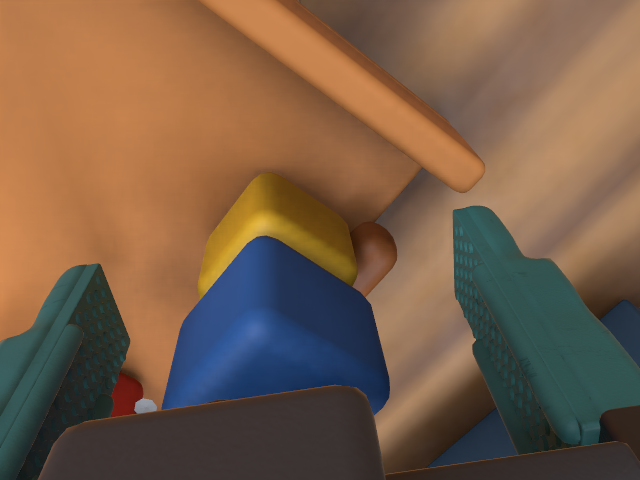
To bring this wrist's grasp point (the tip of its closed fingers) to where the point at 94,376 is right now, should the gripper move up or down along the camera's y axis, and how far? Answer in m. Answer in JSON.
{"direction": "down", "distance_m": 0.022}

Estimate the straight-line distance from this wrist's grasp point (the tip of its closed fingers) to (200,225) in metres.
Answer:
0.03

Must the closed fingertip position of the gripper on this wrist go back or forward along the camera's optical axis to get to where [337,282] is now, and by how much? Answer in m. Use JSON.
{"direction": "back", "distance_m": 0.022}

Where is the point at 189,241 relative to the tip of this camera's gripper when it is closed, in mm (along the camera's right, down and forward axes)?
(-30, -10, 16)

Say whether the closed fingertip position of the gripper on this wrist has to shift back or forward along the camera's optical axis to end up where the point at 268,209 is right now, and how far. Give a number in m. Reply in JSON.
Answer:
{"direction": "back", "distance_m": 0.019}

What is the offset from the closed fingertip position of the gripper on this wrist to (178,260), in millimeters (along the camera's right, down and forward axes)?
(-34, -4, 20)

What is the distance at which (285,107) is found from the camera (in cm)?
15.5

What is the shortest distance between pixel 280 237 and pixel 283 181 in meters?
0.03

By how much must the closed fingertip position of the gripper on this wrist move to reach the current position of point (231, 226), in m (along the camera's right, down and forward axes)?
(-0.013, -0.014, -0.008)

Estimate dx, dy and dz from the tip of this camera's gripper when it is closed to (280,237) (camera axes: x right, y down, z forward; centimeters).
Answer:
(0.0, -1.1, -2.0)

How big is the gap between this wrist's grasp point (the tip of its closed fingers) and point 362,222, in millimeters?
33

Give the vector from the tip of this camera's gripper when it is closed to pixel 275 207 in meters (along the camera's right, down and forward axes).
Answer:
(-0.001, -0.019, -0.017)

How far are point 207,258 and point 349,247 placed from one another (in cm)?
3.9

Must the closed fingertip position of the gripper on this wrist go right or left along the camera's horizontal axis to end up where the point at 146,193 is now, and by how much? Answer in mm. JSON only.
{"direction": "left", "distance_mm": 41}

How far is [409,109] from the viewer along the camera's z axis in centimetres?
12.8

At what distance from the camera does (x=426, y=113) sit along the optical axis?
0.450 ft

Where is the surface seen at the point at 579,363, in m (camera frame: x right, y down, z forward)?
(0.044, 0.021, 0.094)

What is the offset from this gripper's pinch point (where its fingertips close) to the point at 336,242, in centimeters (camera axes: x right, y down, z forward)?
(1.4, -1.0, -0.9)

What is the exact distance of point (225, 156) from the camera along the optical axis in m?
0.16

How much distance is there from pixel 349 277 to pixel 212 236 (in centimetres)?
4.4
